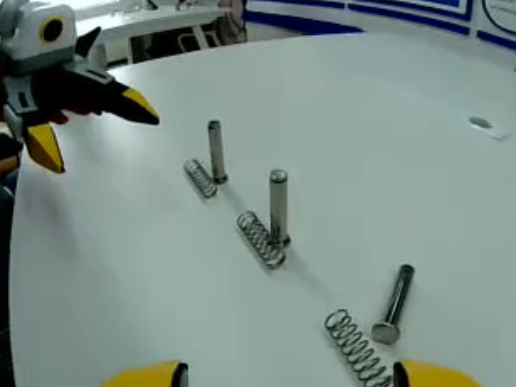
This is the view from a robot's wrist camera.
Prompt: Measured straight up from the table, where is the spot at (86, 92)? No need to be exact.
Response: Approximately 10 cm

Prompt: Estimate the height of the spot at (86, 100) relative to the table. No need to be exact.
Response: Approximately 9 cm

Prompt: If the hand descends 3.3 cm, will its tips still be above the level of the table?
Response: Yes

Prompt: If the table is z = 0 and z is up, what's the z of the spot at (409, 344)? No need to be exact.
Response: Approximately 0 cm

